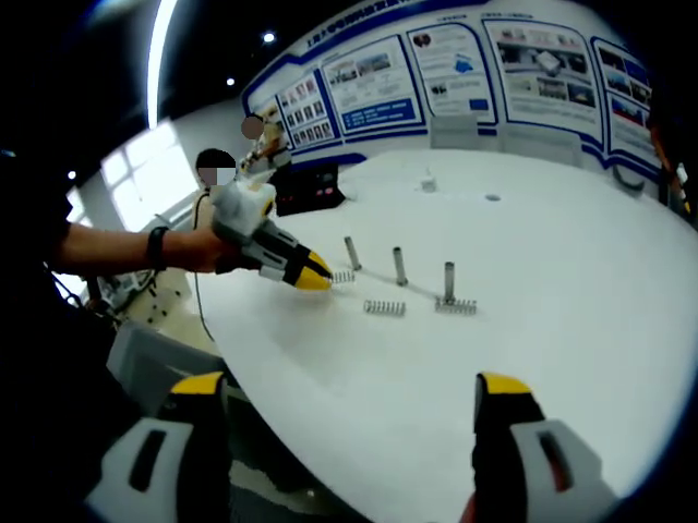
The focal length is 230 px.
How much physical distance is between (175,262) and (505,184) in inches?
29.49

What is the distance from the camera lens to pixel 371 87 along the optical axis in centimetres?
191.9

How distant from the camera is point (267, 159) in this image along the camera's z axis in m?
2.194

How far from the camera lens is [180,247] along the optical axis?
23.9 centimetres

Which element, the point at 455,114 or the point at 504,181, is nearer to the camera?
the point at 504,181

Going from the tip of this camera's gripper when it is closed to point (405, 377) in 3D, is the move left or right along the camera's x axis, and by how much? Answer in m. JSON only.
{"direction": "right", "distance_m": 0.049}

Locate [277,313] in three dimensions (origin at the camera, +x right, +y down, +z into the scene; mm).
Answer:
(-116, 67, 339)

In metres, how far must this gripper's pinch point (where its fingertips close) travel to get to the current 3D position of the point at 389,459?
0.106

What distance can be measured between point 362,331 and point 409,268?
12.7 centimetres

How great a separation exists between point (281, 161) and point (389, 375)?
2622 millimetres

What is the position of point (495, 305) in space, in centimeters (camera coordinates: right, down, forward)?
(17.6, 4.4, 24.0)

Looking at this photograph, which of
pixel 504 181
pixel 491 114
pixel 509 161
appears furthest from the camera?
pixel 491 114

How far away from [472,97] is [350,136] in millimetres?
1624

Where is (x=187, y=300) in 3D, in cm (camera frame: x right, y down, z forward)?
(-180.1, 32.8, 201.0)

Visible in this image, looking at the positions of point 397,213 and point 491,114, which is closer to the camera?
point 397,213

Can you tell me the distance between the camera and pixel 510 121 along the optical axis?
1.297 meters

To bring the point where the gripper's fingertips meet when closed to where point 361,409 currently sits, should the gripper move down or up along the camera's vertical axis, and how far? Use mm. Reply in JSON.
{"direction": "down", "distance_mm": 73}

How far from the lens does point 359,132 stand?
2.448 meters

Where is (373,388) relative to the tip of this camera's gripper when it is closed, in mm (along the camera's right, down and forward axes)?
(17, 57, 83)

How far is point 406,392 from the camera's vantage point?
19.5 centimetres

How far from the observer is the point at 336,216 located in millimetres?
578

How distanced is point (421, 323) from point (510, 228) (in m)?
0.271

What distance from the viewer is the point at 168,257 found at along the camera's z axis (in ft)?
0.769

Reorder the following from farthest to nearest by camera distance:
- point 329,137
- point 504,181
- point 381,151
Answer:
1. point 329,137
2. point 381,151
3. point 504,181

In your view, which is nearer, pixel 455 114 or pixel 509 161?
pixel 509 161

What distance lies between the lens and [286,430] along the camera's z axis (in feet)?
0.611

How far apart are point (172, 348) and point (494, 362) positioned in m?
0.389
